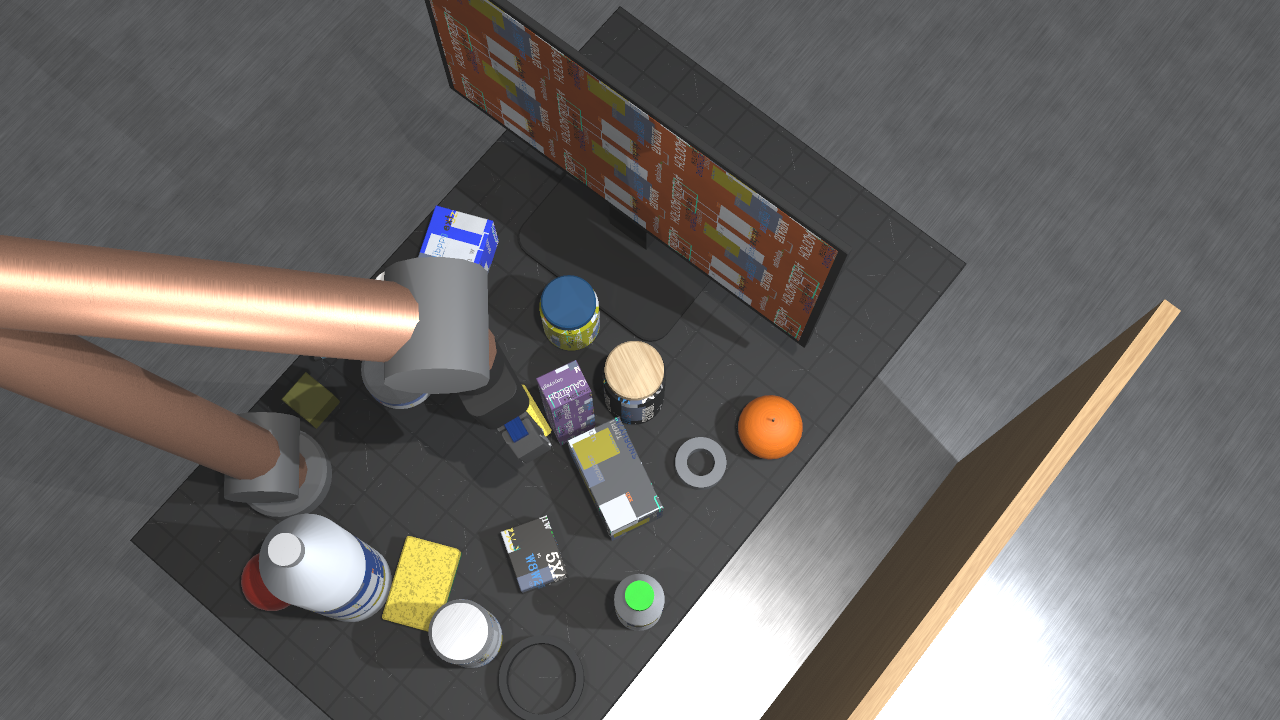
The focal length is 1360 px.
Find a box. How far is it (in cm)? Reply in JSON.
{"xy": [567, 401], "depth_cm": 139.6}
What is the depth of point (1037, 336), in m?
2.37
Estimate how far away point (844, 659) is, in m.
1.70
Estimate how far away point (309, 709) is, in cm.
220.4
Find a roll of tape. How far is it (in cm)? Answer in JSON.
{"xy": [700, 447], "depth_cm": 155.9}
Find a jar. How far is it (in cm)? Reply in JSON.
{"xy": [634, 382], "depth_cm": 146.4}
